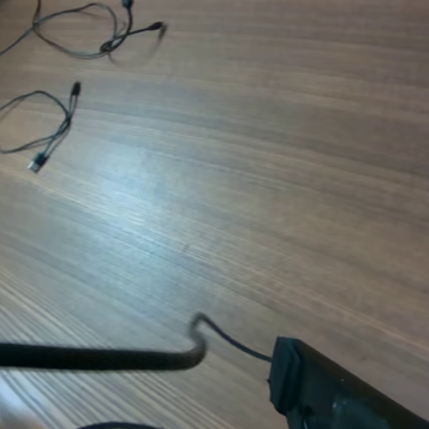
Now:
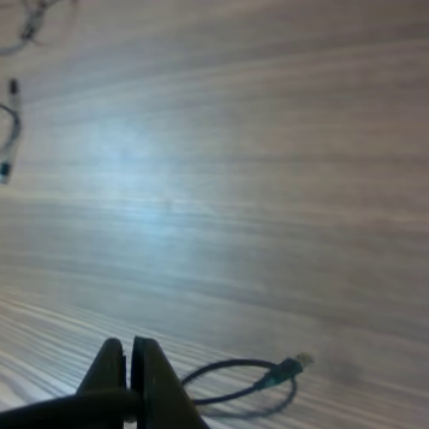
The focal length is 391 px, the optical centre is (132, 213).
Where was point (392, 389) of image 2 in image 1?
out of view
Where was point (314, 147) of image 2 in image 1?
[336, 244]
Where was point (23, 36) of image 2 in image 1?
[102, 49]
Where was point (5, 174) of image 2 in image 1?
[39, 164]
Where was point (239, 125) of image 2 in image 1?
[275, 201]
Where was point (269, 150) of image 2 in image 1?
[295, 233]
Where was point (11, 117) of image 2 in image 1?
[64, 115]
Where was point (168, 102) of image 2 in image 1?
[217, 157]
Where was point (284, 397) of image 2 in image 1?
out of view
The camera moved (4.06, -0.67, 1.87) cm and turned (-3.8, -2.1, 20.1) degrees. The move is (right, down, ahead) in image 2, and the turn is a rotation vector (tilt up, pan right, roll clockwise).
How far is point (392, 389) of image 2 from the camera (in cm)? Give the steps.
Match in image 1: out of view, so can't triangulate
Depth by eye: about 29.2 cm
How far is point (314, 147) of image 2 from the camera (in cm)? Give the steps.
Match in image 1: (336, 244)
Lens distortion: small
Corrected for the turn = (336, 244) rotated by (3.8, 2.1, -20.1) degrees = (349, 143)
Disparity in x = 349 - 314 = 35 px
Pixels from centre = 349 - 132 = 217 px
Depth = (focal length * move right - pixels from centre * move ahead) / disparity = (391 * 4.06 - 217 * 1.87) / 35 = (1587.46 - 405.79) / 35 = 1181.67 / 35 = 33.8 cm
